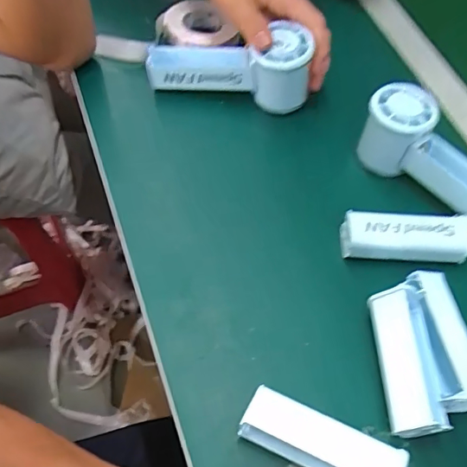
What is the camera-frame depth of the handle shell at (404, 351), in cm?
34.3
